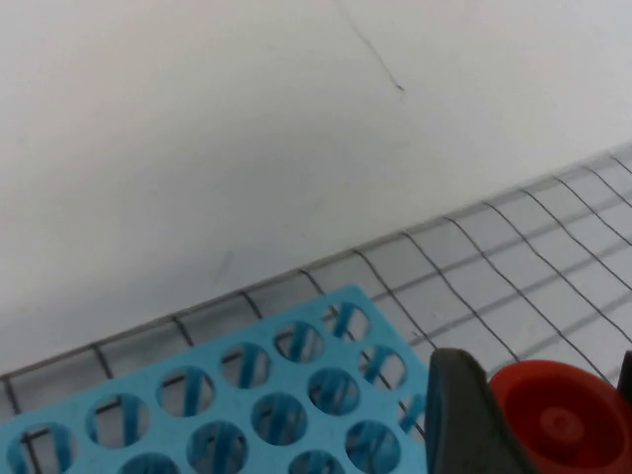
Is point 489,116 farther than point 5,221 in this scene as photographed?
Yes

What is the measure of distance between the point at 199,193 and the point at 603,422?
245mm

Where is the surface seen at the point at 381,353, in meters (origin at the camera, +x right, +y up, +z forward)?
(0.033, -0.059, 0.327)

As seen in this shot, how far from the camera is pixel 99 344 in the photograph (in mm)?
367

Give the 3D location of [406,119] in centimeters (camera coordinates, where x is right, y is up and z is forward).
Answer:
(5.4, 7.8, 37.7)

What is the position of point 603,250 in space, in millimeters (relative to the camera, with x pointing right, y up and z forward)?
(248, -5, 529)

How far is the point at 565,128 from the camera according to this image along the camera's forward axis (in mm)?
523

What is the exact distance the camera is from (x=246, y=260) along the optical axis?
15.22 inches

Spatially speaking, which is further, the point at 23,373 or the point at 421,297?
the point at 421,297

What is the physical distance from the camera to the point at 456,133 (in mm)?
424

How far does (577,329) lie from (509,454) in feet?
1.345

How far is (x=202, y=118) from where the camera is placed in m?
0.283

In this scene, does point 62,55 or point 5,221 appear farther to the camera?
point 5,221

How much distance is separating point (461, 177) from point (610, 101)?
0.569 ft

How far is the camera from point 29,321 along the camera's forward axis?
316 millimetres

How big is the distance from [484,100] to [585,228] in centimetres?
20.2

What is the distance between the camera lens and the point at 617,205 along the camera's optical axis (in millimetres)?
588

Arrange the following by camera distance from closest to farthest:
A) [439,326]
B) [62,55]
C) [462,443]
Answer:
1. [462,443]
2. [62,55]
3. [439,326]

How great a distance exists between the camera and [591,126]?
1.808 ft

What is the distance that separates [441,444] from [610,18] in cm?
44.7

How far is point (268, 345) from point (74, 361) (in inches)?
5.12

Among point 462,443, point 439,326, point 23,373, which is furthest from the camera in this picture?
point 439,326

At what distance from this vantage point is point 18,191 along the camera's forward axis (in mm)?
255
